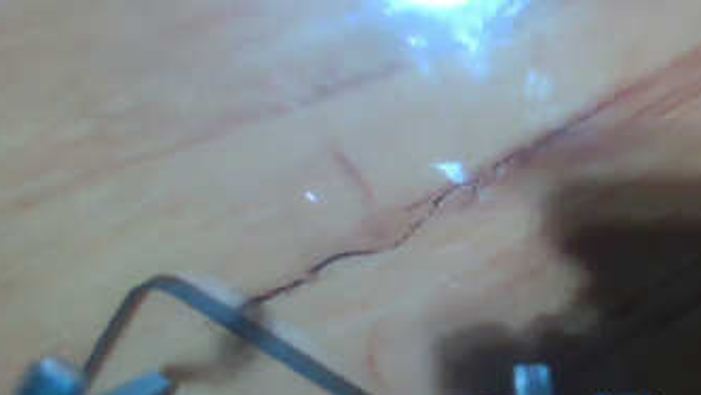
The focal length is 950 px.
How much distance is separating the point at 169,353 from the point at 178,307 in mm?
17

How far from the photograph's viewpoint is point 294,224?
0.337 meters

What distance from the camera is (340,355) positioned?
342mm

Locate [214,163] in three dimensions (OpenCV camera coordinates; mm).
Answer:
(-46, -12, 338)

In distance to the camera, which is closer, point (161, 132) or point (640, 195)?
point (640, 195)

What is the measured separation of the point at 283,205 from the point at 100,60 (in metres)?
0.078

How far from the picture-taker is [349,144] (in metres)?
0.330

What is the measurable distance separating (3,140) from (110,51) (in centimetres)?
4.8

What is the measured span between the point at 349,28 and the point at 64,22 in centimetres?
9.5

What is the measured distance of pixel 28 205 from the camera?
0.350 metres

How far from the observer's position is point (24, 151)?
0.347m

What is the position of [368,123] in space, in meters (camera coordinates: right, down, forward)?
(0.006, -0.025, 0.328)

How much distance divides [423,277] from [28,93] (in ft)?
0.484

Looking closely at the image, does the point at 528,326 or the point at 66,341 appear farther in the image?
the point at 66,341

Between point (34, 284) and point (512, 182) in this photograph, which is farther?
point (34, 284)

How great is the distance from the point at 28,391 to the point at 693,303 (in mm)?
216

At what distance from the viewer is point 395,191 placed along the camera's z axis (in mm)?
331

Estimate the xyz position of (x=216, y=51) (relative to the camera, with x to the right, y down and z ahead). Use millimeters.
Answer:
(-45, -49, 332)

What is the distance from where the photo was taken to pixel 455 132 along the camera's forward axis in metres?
0.324

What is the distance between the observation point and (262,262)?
1.120 feet

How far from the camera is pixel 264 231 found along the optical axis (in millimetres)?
339
